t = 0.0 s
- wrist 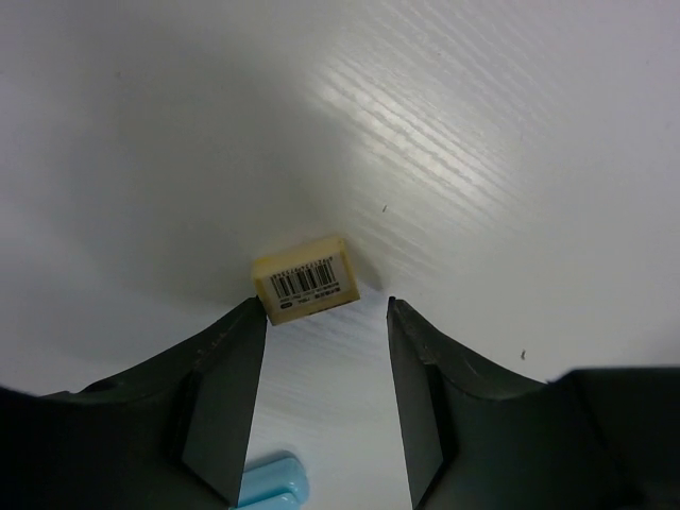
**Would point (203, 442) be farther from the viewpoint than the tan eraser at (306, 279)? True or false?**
False.

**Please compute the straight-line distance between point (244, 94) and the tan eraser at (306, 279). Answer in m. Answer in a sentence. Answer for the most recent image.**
They're about 0.061 m apart.

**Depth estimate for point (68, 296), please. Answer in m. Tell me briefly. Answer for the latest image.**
Roughly 0.141 m.

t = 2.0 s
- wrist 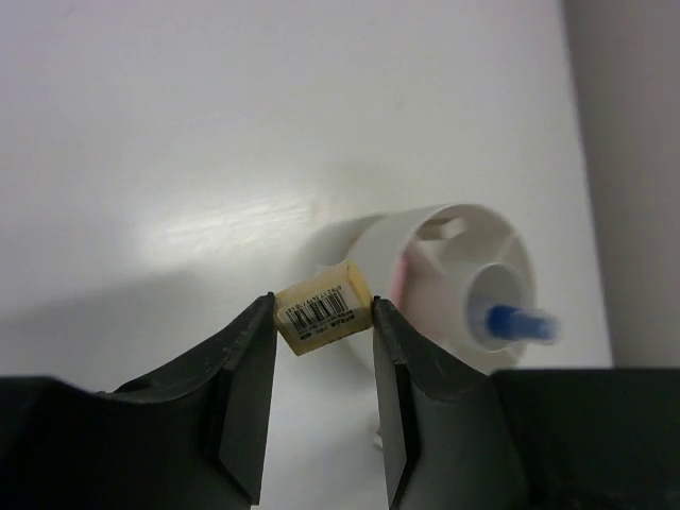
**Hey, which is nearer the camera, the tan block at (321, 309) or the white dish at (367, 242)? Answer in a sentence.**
That would be the tan block.

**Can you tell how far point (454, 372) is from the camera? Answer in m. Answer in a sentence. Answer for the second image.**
It's about 0.081 m away.

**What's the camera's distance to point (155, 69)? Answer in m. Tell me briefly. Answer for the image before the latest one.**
About 0.117 m from the camera.

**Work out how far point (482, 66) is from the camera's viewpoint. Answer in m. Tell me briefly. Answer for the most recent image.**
About 0.441 m from the camera.

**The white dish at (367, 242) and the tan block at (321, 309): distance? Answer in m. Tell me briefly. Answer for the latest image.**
About 0.173 m, straight-line.

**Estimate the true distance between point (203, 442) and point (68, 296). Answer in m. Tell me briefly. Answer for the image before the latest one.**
Straight line: 0.088 m.

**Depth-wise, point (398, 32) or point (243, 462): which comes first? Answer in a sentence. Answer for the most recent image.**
Point (243, 462) is closer to the camera.

